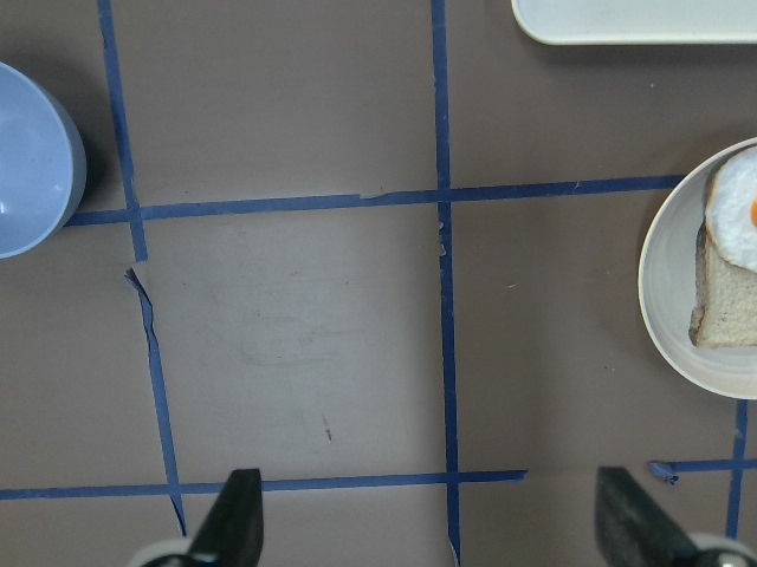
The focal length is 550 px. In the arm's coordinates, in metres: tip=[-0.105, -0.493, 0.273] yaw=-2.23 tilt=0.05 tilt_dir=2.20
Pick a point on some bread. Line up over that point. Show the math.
Bread: pixel (724, 318)
Going straight down, the gripper lands at: (404, 301)
Gap right in the image ≈ 0.243 m
Gap up in the image ≈ -0.014 m
Image right, in the arm's axes = (cos(yaw), sin(yaw)) = (cos(-2.23), sin(-2.23)) = (-0.612, -0.790)
Image up, in the arm's axes = (-sin(yaw), cos(yaw)) = (0.790, -0.612)
Move = gap right × image right + gap up × image up = 0.243 × (-0.612, -0.790) + (-0.014) × (0.790, -0.612) = (-0.160, -0.183) m
Target = tip + move = (-0.105, -0.493) + (-0.160, -0.183) = (-0.265, -0.676) m
Length of the move = √((-0.160)² + (-0.183)²) = 0.243 m
Lined up already (within 0.02 m)? 0.243 ≥ 0.02, so no
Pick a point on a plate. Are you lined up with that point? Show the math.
Plate: pixel (724, 371)
Going straight down, the gripper lands at: (404, 301)
Gap right in the image ≈ 0.253 m
Gap up in the image ≈ -0.060 m
Image right, in the arm's axes = (cos(yaw), sin(yaw)) = (cos(-2.23), sin(-2.23)) = (-0.612, -0.790)
Image up, in the arm's axes = (-sin(yaw), cos(yaw)) = (0.790, -0.612)
Move = gap right × image right + gap up × image up = 0.253 × (-0.612, -0.790) + (-0.060) × (0.790, -0.612) = (-0.202, -0.163) m
Target = tip + move = (-0.105, -0.493) + (-0.202, -0.163) = (-0.307, -0.656) m
Length of the move = √((-0.202)² + (-0.163)²) = 0.260 m
Lined up (within 0.02 m)? 0.260 ≥ 0.02, so no
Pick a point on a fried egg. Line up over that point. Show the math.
Fried egg: pixel (731, 203)
Going straight down, the gripper lands at: (404, 301)
Gap right in the image ≈ 0.234 m
Gap up in the image ≈ 0.072 m
Image right, in the arm's axes = (cos(yaw), sin(yaw)) = (cos(-2.23), sin(-2.23)) = (-0.612, -0.790)
Image up, in the arm's axes = (-sin(yaw), cos(yaw)) = (0.790, -0.612)
Move = gap right × image right + gap up × image up = 0.234 × (-0.612, -0.790) + 0.072 × (0.790, -0.612) = (-0.086, -0.229) m
Target = tip + move = (-0.105, -0.493) + (-0.086, -0.229) = (-0.191, -0.722) m
Length of the move = √((-0.086)² + (-0.229)²) = 0.245 m
Lined up already (within 0.02 m)? 0.245 ≥ 0.02, so no
